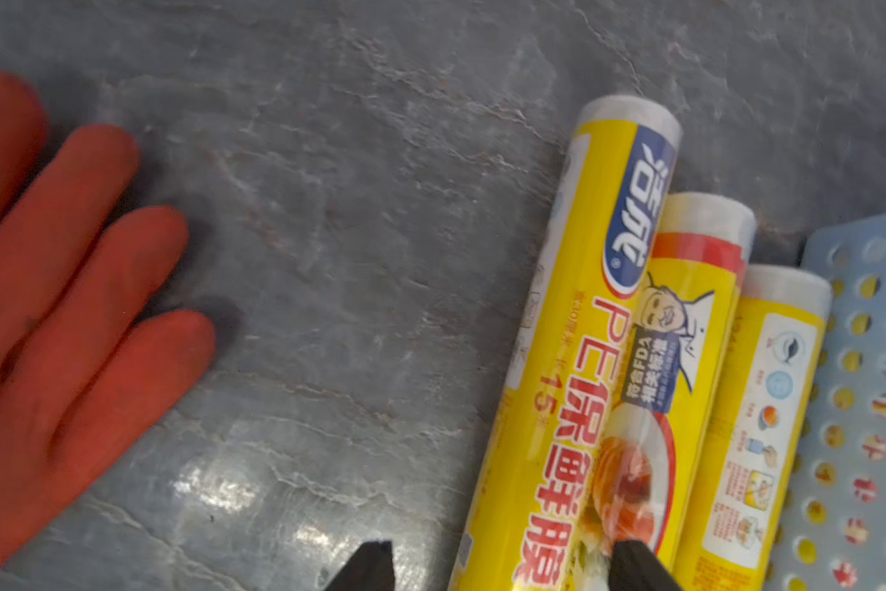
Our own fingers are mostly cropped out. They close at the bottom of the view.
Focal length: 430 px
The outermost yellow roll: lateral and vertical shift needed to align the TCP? Right by 1.0 in / up by 0.3 in
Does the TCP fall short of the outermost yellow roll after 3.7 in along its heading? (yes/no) No
